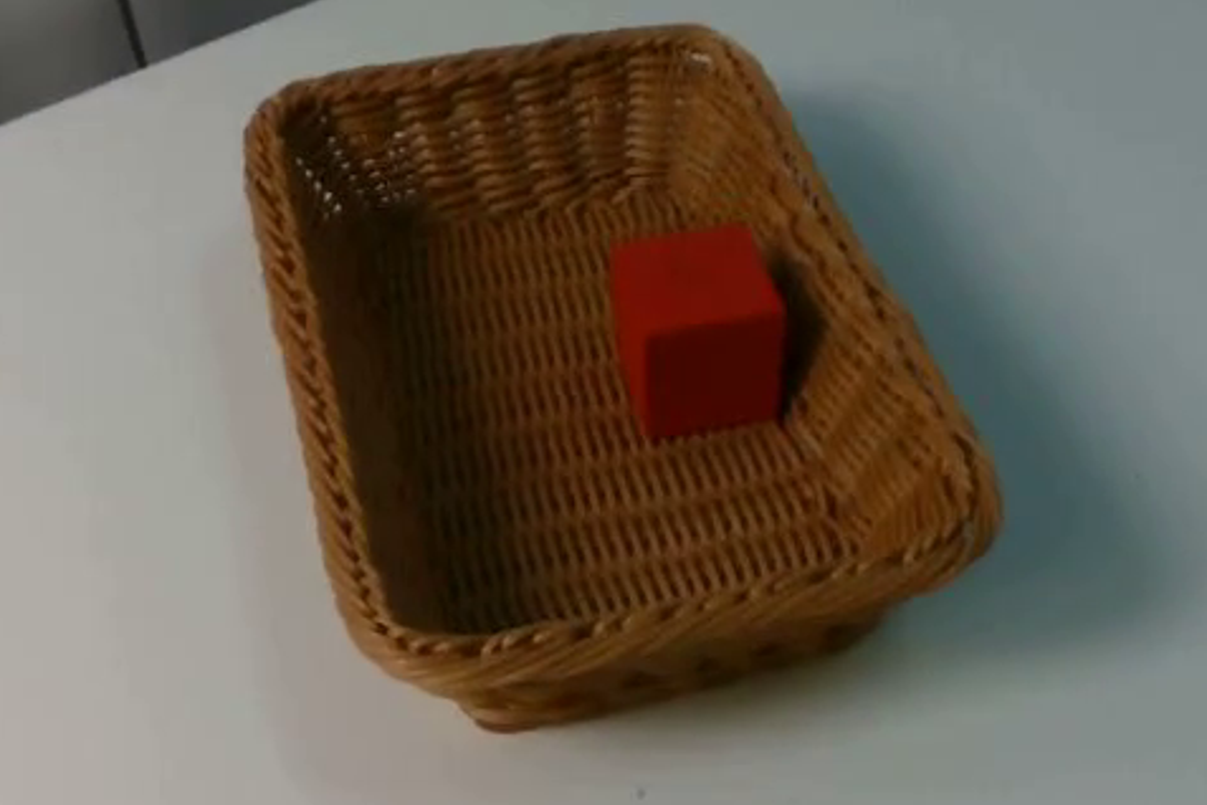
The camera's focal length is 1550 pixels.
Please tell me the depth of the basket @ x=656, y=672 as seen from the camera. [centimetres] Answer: 48.4 centimetres.
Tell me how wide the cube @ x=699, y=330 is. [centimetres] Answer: 5.9 centimetres.
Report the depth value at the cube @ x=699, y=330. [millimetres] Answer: 528 millimetres.
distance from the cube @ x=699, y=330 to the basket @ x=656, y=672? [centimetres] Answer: 12.3 centimetres.
